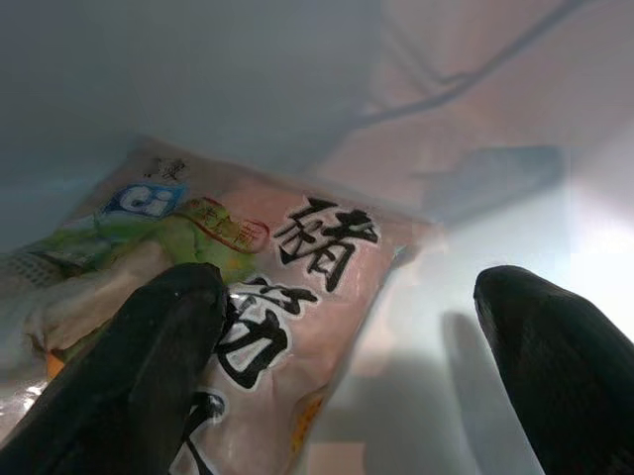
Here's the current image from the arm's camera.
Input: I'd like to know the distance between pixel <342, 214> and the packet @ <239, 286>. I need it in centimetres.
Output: Close to 4.1cm.
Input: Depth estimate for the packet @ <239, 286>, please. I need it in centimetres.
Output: Approximately 10.6cm.
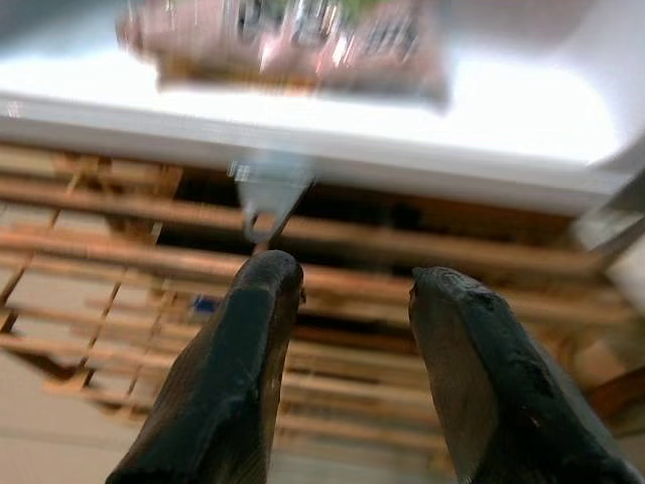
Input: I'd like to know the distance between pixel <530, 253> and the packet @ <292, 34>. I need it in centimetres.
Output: Close to 14.5cm.
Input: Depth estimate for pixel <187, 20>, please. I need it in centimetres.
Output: Approximately 17.0cm.
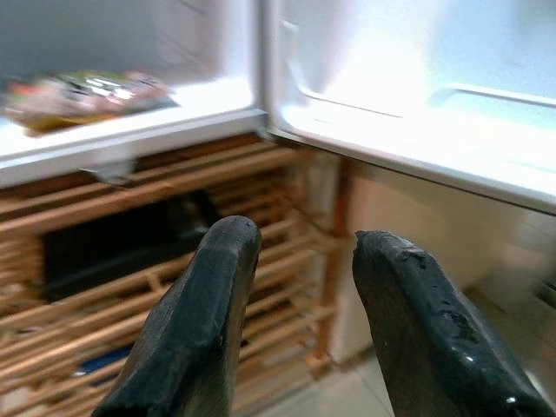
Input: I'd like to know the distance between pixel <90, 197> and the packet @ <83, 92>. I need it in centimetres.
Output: Close to 11.2cm.
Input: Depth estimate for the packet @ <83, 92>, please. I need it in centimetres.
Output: Approximately 35.7cm.
